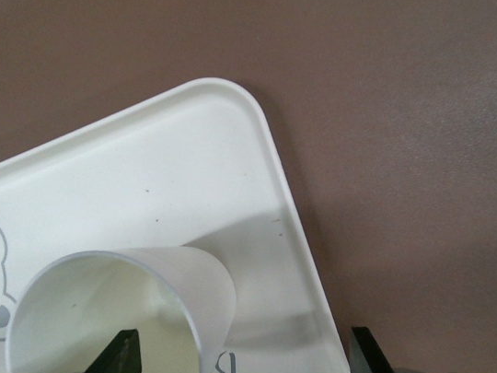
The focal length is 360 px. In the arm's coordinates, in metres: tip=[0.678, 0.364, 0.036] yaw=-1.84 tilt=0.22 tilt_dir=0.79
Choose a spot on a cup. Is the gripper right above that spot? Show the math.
Cup: pixel (179, 322)
Going straight down, the gripper lands at: (260, 310)
Error right in the image ≈ -0.047 m
Error up in the image ≈ -0.009 m
Image right, in the arm's axes = (cos(yaw), sin(yaw)) = (cos(-1.84), sin(-1.84)) = (-0.266, -0.964)
Image up, in the arm's axes = (-sin(yaw), cos(yaw)) = (0.964, -0.266)
Move = error right * image right + error up * image up = -0.047 * (-0.266, -0.964) + (-0.009) * (0.964, -0.266) = (0.004, 0.048) m
Target = tip + move = (0.678, 0.364) + (0.004, 0.048) = (0.682, 0.412) m
Length of the move = sqrt(0.004^2 + 0.048^2) = 0.048 m
Lined up (within 0.02 m)? 0.048 >= 0.02, so no
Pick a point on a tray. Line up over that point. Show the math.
Tray: pixel (179, 169)
Going straight down, the gripper lands at: (260, 310)
Error right in the image ≈ -0.046 m
Error up in the image ≈ 0.080 m
Image right, in the arm's axes = (cos(yaw), sin(yaw)) = (cos(-1.84), sin(-1.84)) = (-0.266, -0.964)
Image up, in the arm's axes = (-sin(yaw), cos(yaw)) = (0.964, -0.266)
Move = error right * image right + error up * image up = -0.046 * (-0.266, -0.964) + 0.080 * (0.964, -0.266) = (0.089, 0.023) m
Target = tip + move = (0.678, 0.364) + (0.089, 0.023) = (0.767, 0.387) m
Length of the move = sqrt(0.089^2 + 0.023^2) = 0.092 m
Lined up before moving (within 0.02 m)? 0.092 >= 0.02, so no
